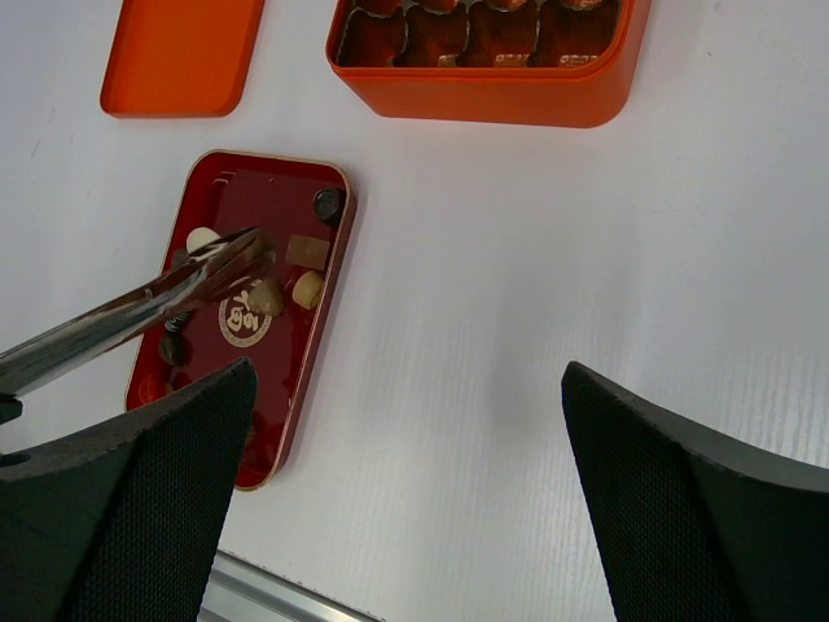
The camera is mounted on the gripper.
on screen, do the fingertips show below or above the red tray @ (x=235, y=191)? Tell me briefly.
In the camera image, the fingertips are below the red tray @ (x=235, y=191).
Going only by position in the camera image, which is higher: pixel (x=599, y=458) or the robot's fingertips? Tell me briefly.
The robot's fingertips are higher in the camera image.
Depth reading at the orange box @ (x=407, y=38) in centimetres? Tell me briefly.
Looks like 32.5 centimetres.
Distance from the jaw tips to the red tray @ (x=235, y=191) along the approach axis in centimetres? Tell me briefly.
Close to 26.3 centimetres.
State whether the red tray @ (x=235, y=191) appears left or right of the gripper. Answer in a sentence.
That's left.
